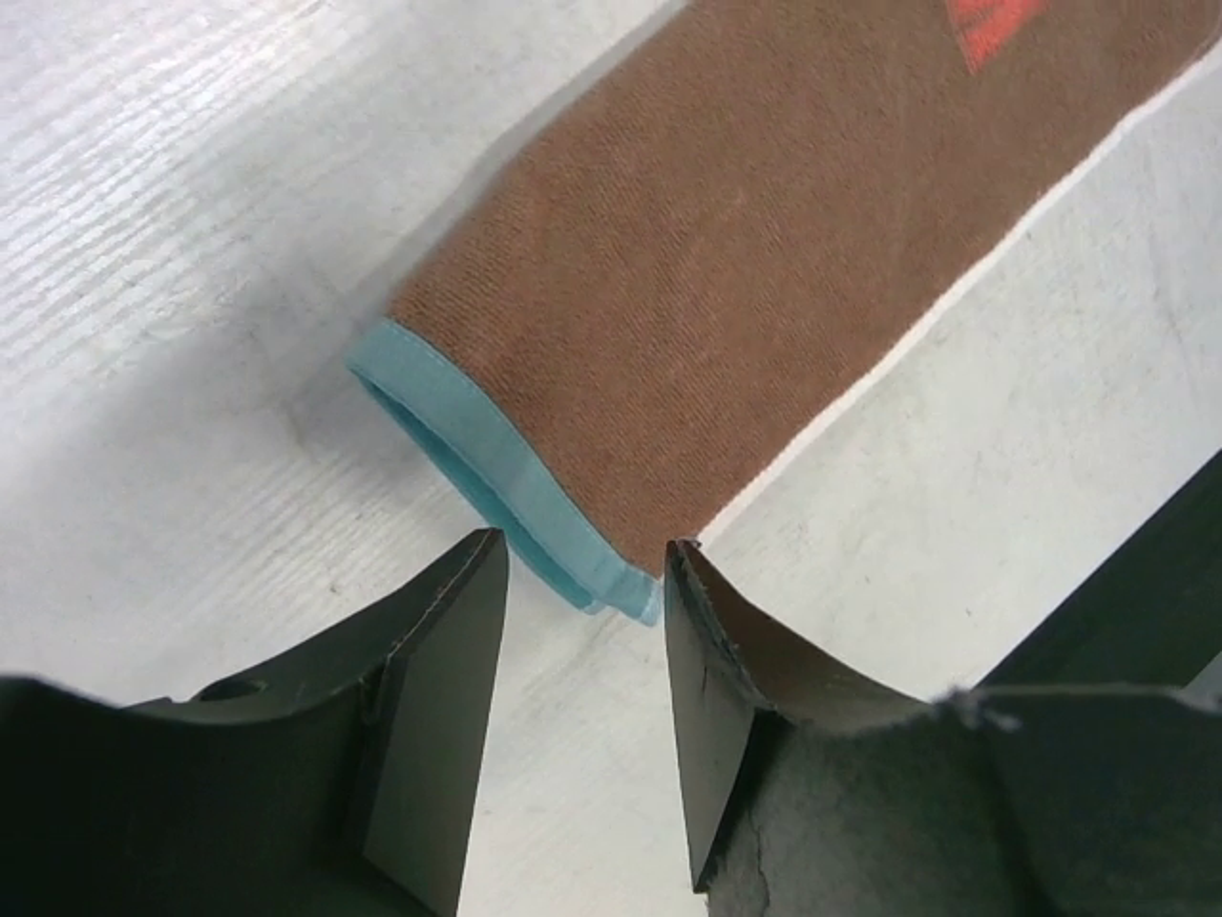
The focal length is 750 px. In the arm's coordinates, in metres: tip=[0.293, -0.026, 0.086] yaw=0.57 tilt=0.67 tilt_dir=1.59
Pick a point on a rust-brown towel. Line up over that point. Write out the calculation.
Rust-brown towel: at (736, 220)
Spot straight below the gripper: (515, 474)
Offset right in the picture ≈ 0.076 m
Offset up in the picture ≈ 0.062 m
Picture right, in the arm's axes = (cos(yaw), sin(yaw)) = (cos(0.57), sin(0.57)) = (0.842, 0.540)
Picture up, in the arm's axes = (-sin(yaw), cos(yaw)) = (-0.540, 0.842)
Move = offset right × picture right + offset up × picture up = 0.076 × (0.842, 0.540) + 0.062 × (-0.540, 0.842) = (0.031, 0.093) m
New position = tip + move = (0.293, -0.026) + (0.031, 0.093) = (0.324, 0.067) m
Distance to move = √(0.031² + 0.093²) = 0.098 m
Lined up to begin with (within 0.02 m)? 0.098 ≥ 0.02, so no
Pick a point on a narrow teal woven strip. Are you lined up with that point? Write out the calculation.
Narrow teal woven strip: at (426, 392)
Spot straight below the gripper: (515, 474)
Offset right in the picture ≈ -0.022 m
Offset up in the picture ≈ 0.023 m
Picture right, in the arm's axes = (cos(yaw), sin(yaw)) = (cos(0.57), sin(0.57)) = (0.842, 0.540)
Picture up, in the arm's axes = (-sin(yaw), cos(yaw)) = (-0.540, 0.842)
Move = offset right × picture right + offset up × picture up = -0.022 × (0.842, 0.540) + 0.023 × (-0.540, 0.842) = (-0.031, 0.007) m
New position = tip + move = (0.293, -0.026) + (-0.031, 0.007) = (0.262, -0.019) m
Distance to move = √((-0.031)² + 0.007²) = 0.032 m
Lined up (within 0.02 m)? 0.032 ≥ 0.02, so no
